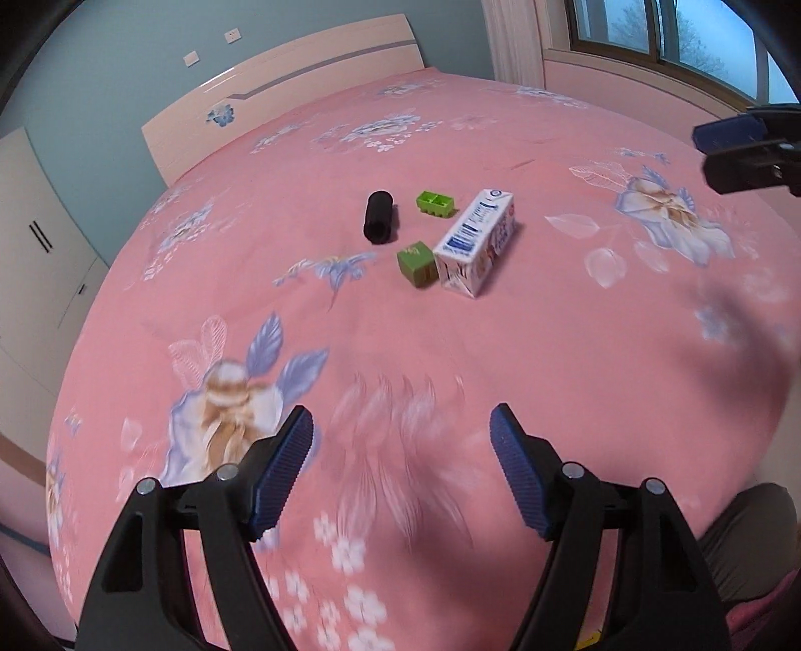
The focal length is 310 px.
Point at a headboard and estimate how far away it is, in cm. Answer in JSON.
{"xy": [276, 89], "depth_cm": 123.0}
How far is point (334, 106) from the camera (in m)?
1.118
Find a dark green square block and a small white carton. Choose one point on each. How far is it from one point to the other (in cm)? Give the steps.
Dark green square block: pixel (415, 261), depth ≈ 28.2 cm
Small white carton: pixel (465, 256), depth ≈ 24.3 cm
Gap in the image plane ≈ 4.0 cm
Depth gap = 28.2 − 24.3 = 3.9 cm
Total distance = √(gap in the image plane² + depth gap²) = √(4.0² + 3.9²) = 5.6 cm
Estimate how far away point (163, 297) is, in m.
0.429
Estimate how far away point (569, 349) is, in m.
0.216
